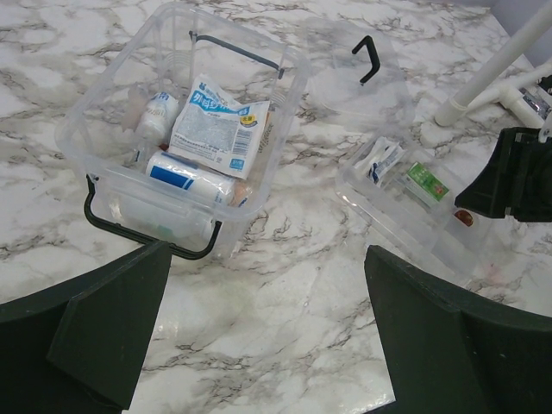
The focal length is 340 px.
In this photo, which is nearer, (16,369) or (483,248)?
(16,369)

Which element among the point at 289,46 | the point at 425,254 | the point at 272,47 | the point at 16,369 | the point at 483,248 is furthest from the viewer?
the point at 289,46

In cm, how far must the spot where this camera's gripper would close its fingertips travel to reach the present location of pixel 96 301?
7.3

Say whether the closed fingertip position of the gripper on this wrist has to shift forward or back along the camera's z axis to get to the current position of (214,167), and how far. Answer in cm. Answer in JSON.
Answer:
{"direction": "forward", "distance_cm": 20.1}

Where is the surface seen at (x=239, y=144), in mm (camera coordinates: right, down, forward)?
(-41, -70, 357)

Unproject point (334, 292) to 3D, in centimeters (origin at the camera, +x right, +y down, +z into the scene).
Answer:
(6.2, 9.1, 37.8)

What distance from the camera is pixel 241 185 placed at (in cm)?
33.4

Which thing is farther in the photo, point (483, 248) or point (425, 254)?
point (483, 248)

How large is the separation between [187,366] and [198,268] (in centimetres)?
9.3

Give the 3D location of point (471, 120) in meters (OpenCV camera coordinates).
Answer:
(0.345, -0.162, 0.598)

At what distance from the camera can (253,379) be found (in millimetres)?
316

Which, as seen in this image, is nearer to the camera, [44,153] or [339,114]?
[44,153]

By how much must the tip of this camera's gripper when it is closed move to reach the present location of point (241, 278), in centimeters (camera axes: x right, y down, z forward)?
(-3.3, 5.2, 20.8)

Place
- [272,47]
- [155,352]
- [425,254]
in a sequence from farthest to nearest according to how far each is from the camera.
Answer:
[425,254], [272,47], [155,352]

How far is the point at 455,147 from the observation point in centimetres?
55.0

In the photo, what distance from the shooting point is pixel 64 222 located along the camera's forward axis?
335mm

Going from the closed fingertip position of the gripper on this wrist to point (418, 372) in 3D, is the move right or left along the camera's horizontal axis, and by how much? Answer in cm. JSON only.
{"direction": "right", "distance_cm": 4.5}

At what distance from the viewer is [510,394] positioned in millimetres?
60

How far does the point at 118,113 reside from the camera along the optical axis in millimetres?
410

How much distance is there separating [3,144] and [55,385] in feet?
1.27

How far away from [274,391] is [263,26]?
0.54 metres

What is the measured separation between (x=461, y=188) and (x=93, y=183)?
0.49 metres

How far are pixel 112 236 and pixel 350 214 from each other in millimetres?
277

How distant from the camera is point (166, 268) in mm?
146

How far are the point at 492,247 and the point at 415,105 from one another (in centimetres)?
26.1

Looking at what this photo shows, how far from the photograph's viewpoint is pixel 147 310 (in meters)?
0.12

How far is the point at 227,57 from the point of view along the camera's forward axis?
1.656 feet
